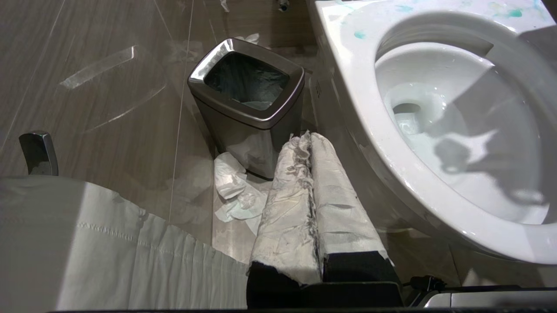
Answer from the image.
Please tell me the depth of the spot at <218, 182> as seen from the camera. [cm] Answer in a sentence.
From the viewpoint of this photo, the spot at <218, 182> is 80.2 centimetres away.

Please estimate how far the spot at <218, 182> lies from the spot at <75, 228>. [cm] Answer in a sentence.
The spot at <75, 228> lies at a distance from the spot at <218, 182> of about 65.9 centimetres.

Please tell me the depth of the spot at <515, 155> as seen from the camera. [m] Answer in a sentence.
In this image, the depth of the spot at <515, 155> is roughly 0.479 metres.

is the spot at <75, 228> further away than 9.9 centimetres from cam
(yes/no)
Yes.

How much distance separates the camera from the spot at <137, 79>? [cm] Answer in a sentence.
Looking through the camera, the spot at <137, 79> is about 42.8 centimetres away.

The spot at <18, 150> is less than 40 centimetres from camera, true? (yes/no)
Yes.

